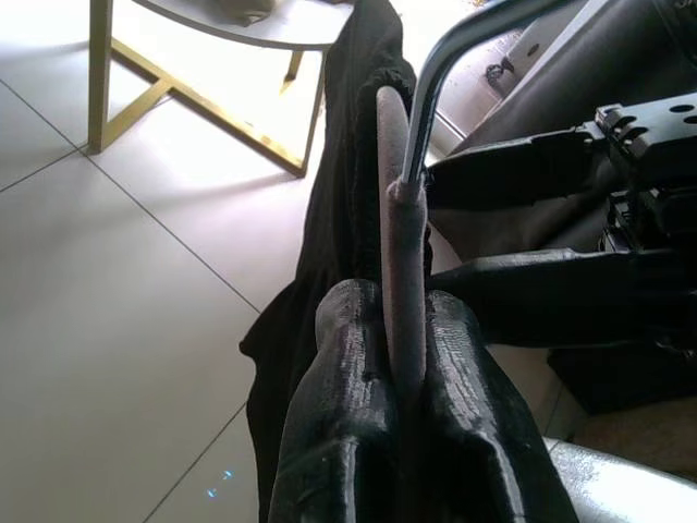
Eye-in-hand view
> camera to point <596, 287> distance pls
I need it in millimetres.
119 millimetres
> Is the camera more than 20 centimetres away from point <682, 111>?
No
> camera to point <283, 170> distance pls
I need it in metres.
1.037 metres
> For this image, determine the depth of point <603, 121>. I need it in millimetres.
148 millimetres
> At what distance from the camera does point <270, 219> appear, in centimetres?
97.6 centimetres
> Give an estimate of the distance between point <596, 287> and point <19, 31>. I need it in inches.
48.0 inches
